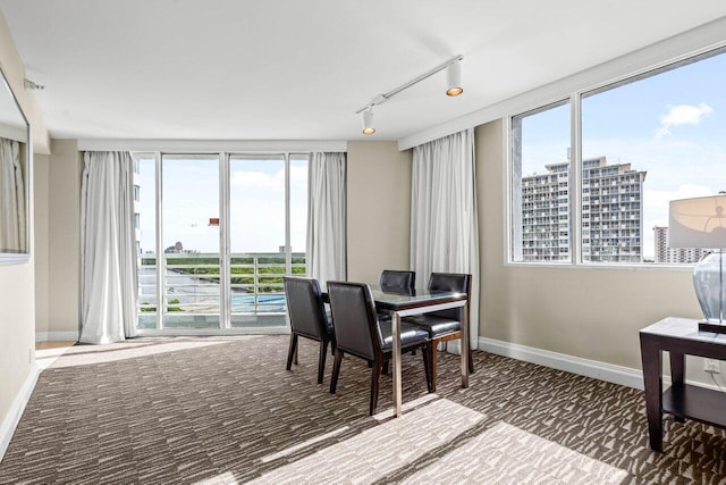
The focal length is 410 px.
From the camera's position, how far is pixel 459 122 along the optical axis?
437 centimetres

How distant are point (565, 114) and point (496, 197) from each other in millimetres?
965

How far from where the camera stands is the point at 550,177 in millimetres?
3750

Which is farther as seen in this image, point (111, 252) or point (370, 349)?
point (111, 252)

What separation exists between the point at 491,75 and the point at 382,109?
3.74 ft

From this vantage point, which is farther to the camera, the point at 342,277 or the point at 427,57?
the point at 342,277

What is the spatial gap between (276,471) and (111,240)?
4.16 m

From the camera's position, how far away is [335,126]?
463 centimetres

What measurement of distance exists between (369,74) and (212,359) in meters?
3.02

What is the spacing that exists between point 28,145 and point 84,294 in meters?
2.53

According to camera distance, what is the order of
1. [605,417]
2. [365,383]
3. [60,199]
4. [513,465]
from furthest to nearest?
[60,199], [365,383], [605,417], [513,465]

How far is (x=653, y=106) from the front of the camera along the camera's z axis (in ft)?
10.1

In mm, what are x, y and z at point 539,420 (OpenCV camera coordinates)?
(1092, 1102, 2547)

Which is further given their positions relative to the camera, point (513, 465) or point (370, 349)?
point (370, 349)

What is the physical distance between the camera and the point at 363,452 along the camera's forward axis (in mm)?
2193

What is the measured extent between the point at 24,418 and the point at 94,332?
2.47m

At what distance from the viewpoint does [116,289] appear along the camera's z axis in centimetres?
500

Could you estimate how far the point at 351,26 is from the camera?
2.55m

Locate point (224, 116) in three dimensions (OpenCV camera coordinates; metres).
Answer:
(-1.42, -1.29, 4.21)

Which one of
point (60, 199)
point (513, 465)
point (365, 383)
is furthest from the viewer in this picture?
point (60, 199)

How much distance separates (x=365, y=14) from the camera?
2.41m

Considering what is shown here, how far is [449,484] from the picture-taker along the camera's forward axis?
6.25 ft

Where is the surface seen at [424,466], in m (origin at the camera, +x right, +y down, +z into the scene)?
(0.31, 1.12, 2.06)
